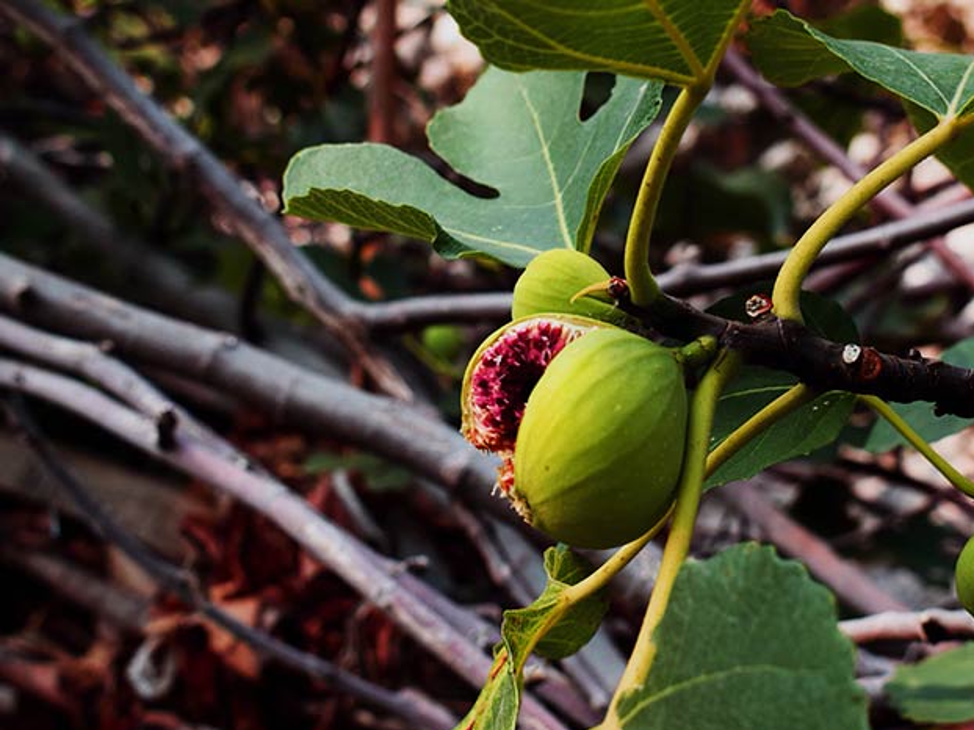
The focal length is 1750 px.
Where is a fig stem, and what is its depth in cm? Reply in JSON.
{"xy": [681, 517], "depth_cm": 33.8}
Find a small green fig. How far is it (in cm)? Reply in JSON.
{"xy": [580, 425], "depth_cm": 33.0}
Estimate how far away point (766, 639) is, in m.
0.316
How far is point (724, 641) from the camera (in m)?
0.317
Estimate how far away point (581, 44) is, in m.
0.347
